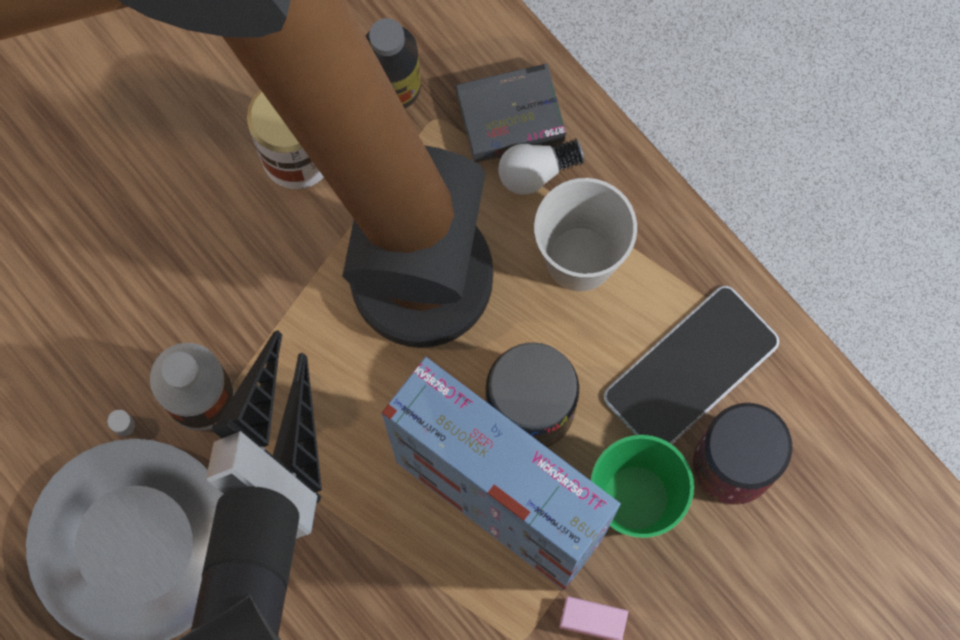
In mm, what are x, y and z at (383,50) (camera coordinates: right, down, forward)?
(-84, -234, 1754)

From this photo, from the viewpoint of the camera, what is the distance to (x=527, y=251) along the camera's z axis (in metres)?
1.851

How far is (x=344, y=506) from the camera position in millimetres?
1802

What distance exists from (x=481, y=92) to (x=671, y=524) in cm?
43.7

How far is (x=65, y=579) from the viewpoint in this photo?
70.05 inches

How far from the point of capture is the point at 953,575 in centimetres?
178.7

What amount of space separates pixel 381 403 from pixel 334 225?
0.564 feet

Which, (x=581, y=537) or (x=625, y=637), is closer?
(x=581, y=537)

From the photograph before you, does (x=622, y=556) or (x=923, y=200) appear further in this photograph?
(x=923, y=200)

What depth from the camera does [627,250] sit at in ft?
5.700

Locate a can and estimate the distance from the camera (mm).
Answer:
(742,453), 1700 mm

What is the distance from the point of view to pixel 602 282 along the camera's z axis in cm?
182.1

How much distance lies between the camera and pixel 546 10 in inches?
102.23

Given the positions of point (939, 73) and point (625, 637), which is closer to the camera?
point (625, 637)

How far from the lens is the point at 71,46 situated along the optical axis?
1.896 meters

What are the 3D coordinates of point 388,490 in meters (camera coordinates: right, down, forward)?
(-0.082, 0.152, 1.805)

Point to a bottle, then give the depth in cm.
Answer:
[191, 385], 170.6 cm

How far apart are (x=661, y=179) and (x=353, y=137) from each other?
57.7 cm

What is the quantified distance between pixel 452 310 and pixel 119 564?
14.59 inches
